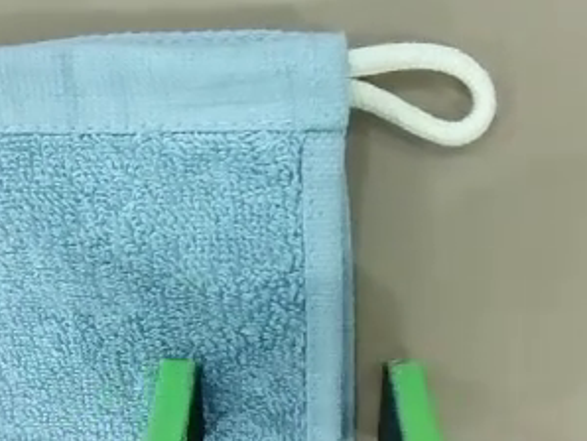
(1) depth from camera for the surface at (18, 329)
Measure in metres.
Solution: About 0.154 m from the camera.
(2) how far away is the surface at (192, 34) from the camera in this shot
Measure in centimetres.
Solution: Depth: 13.7 cm.
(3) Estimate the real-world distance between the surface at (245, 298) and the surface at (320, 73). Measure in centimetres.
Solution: About 4.8 cm.
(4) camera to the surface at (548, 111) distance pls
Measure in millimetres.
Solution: 140 mm, roughly.
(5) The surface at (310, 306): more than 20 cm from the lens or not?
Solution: No
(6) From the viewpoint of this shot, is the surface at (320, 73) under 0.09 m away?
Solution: No
